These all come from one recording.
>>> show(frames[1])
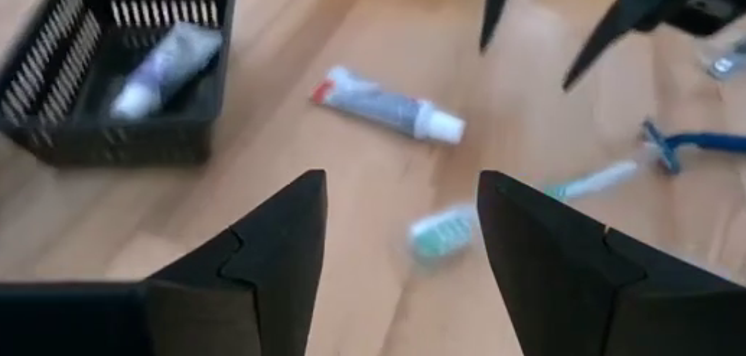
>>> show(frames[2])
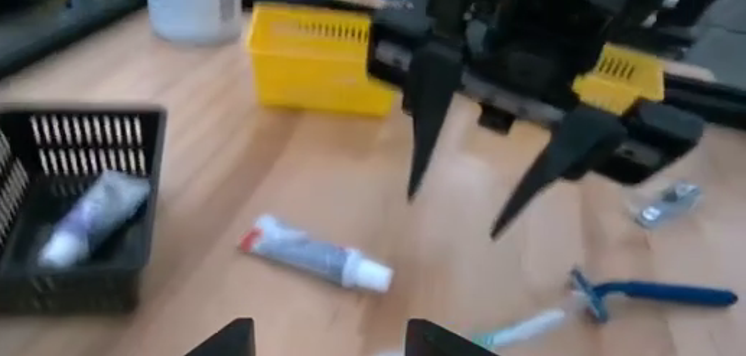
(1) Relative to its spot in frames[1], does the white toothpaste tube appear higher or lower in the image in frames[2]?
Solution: Lower
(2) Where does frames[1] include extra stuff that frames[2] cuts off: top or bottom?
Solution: Bottom
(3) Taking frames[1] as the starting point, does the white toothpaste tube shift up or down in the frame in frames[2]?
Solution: Down
